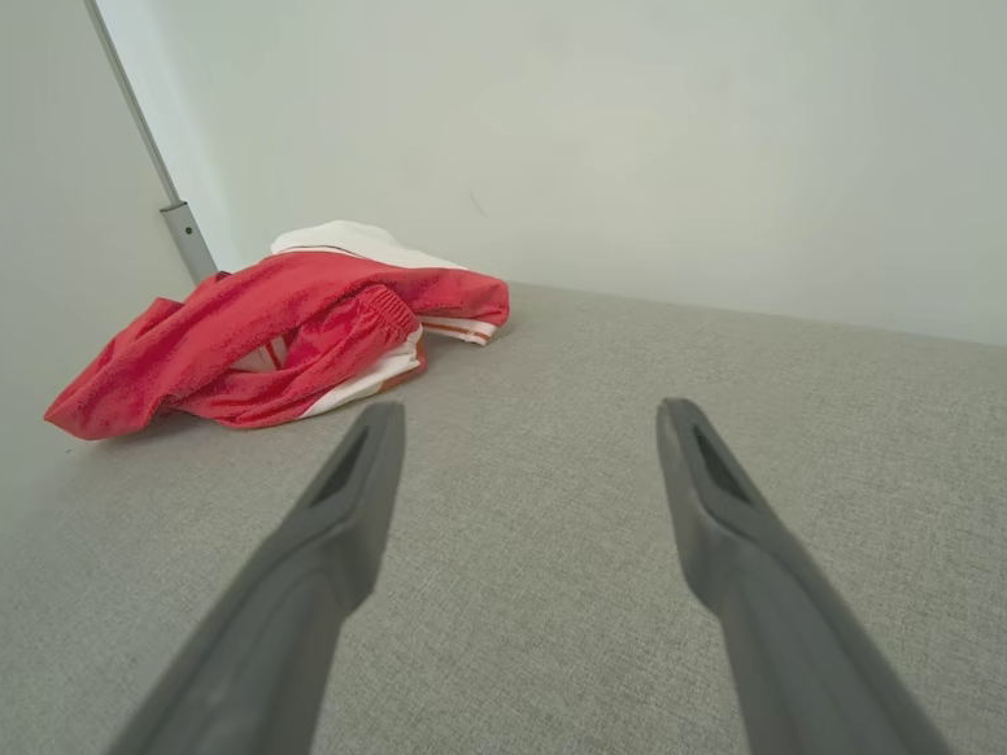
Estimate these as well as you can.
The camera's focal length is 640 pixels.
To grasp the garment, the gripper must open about 10.3 cm.
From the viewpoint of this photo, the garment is 40.7 cm away.
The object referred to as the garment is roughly 27.9 cm long.
